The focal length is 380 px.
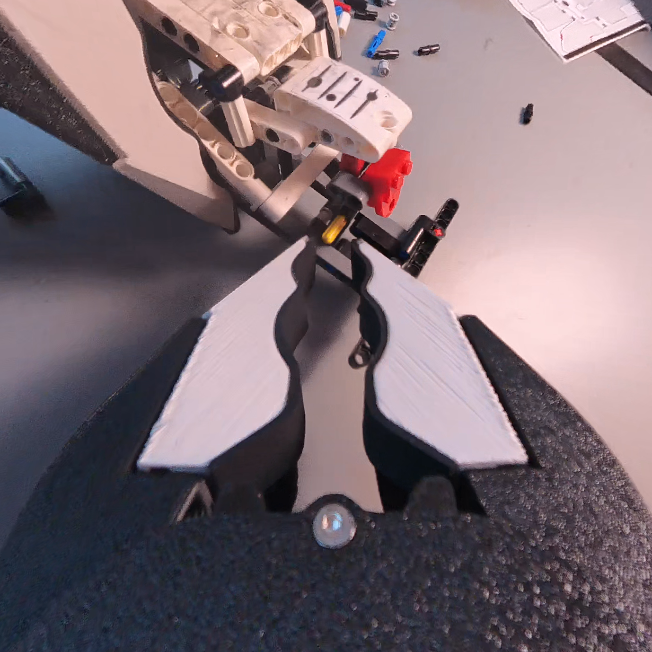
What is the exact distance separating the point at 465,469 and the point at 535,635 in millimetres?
22

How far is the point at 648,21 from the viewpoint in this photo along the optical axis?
0.314m

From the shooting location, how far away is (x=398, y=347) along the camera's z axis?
0.286 feet

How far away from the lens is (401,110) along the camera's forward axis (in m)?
0.118

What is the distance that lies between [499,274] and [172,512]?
20.4 centimetres

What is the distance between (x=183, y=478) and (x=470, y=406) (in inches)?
2.05

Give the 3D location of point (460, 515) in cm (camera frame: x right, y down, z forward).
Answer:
(1.9, 2.6, 5.6)

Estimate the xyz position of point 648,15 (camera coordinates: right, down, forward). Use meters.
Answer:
(0.305, -0.294, 0.316)

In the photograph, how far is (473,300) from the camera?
0.206 metres

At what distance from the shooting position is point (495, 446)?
0.068m

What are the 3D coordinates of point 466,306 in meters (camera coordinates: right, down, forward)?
(0.077, -0.012, 0.205)

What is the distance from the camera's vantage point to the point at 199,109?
0.121 m

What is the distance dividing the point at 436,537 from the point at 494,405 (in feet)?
0.099

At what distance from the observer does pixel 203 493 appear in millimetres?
65

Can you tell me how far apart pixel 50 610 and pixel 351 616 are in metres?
0.035

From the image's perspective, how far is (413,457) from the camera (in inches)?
2.79

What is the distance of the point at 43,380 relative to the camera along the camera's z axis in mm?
158
